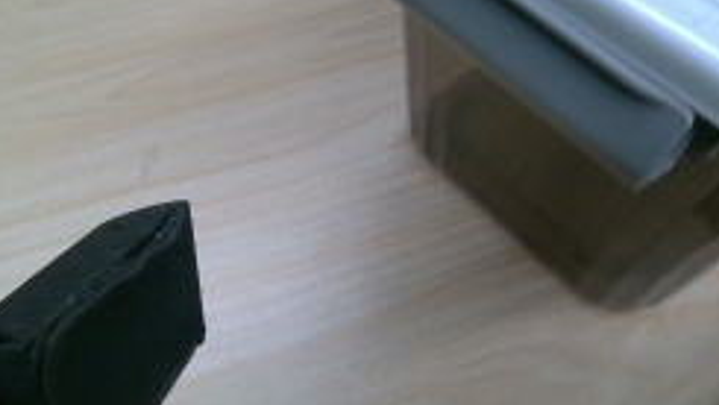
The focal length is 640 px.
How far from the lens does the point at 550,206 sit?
0.20 metres

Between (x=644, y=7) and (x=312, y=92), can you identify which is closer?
(x=644, y=7)

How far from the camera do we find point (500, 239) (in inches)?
9.27

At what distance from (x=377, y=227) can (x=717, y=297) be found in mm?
128

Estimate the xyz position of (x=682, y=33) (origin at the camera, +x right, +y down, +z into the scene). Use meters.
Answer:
(0.058, -0.030, 0.108)

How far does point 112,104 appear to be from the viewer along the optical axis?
0.27 m

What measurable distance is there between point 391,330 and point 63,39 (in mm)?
196

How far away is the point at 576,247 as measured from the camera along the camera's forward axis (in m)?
0.20

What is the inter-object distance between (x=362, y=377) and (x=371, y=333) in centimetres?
1.5

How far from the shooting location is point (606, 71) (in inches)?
4.57

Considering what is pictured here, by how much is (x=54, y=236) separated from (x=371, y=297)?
4.54 inches

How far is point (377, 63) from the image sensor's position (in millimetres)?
281

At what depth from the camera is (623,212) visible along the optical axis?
167 millimetres

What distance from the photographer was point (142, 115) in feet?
0.87

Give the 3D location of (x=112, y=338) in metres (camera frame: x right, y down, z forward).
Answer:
(-0.028, 0.015, 0.075)

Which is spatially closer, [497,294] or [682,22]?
[682,22]

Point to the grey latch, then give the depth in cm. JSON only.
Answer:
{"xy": [506, 48], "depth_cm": 12.7}

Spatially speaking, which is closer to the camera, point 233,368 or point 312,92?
point 233,368
